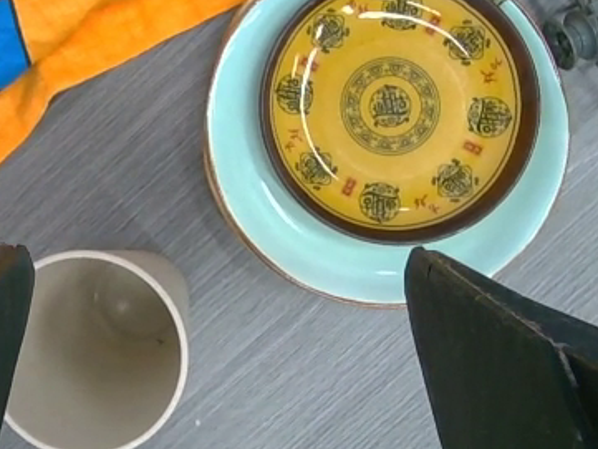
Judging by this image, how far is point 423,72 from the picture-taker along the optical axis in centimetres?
36.9

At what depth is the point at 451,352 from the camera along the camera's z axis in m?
0.126

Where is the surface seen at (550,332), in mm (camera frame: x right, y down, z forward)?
(36, 15, 97)

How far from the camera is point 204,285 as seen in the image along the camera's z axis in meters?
0.396

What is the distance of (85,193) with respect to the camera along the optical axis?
0.388 m

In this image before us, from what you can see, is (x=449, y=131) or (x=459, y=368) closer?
(x=459, y=368)

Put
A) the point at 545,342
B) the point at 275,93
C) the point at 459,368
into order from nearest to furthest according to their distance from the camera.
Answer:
the point at 545,342
the point at 459,368
the point at 275,93

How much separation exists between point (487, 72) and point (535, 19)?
0.191 ft

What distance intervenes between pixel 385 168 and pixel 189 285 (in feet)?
0.446

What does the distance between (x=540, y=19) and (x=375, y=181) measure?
143 mm

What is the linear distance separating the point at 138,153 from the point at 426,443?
0.247 m

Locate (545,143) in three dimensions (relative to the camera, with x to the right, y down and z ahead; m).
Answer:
(0.133, -0.044, 0.364)

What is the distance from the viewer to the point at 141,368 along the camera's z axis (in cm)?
35.4

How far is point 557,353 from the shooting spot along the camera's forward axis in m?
0.089

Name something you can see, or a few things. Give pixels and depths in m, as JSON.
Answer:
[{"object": "cup", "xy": [98, 352], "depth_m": 0.361}, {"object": "green plate", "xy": [388, 120], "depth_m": 0.369}]

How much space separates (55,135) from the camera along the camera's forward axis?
0.384 meters

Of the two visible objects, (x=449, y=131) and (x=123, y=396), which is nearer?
(x=123, y=396)

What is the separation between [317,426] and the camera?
40.6 centimetres
